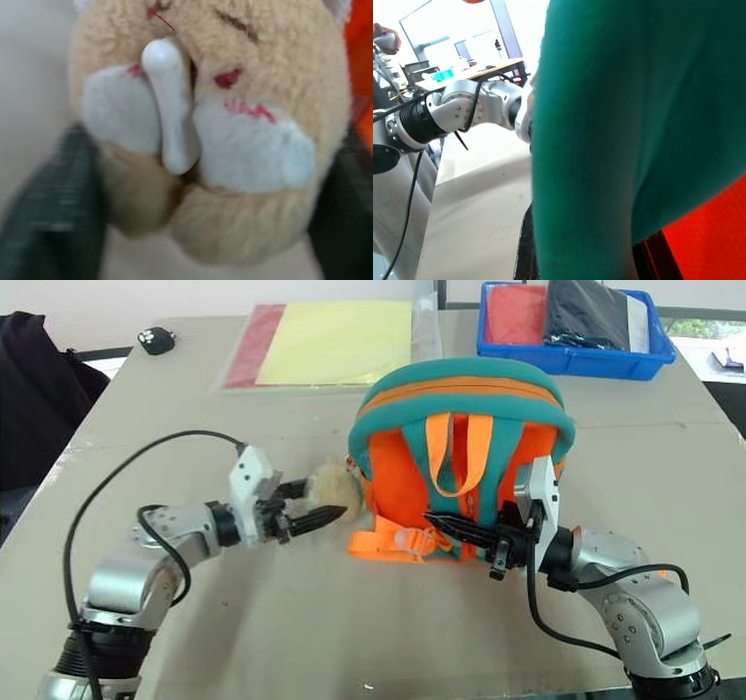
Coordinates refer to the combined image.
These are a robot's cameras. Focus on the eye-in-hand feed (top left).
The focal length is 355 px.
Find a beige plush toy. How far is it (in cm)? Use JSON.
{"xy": [210, 86], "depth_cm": 6.7}
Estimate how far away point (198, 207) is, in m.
0.069
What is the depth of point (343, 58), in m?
0.072
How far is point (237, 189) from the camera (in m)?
0.067
